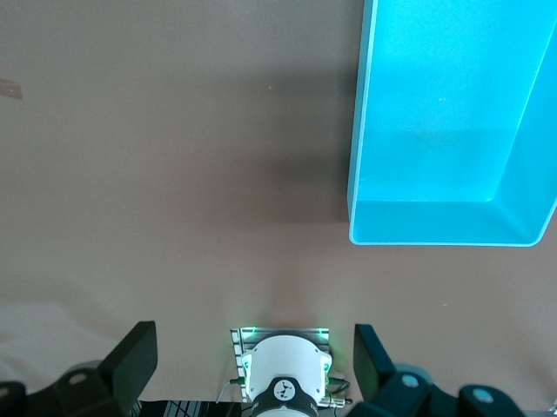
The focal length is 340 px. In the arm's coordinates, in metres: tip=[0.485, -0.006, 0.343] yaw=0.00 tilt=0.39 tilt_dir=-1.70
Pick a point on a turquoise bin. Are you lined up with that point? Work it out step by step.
Turquoise bin: at (453, 158)
Where the gripper would land: (281, 133)
Gap right in the image ≈ 0.244 m
Gap up in the image ≈ -0.036 m
Image right, in the arm's axes = (cos(yaw), sin(yaw)) = (cos(0.00), sin(0.00)) = (1.000, 0.000)
Image up, in the arm's axes = (-sin(yaw), cos(yaw)) = (0.000, 1.000)
Move = gap right × image right + gap up × image up = 0.244 × (1.000, 0.000) + (-0.036) × (0.000, 1.000) = (0.244, -0.036) m
New position = tip + move = (0.485, -0.006) + (0.244, -0.036) = (0.729, -0.042) m
Length of the move = √(0.244² + (-0.036)²) = 0.247 m
Lined up (within 0.02 m)? 0.247 ≥ 0.02, so no
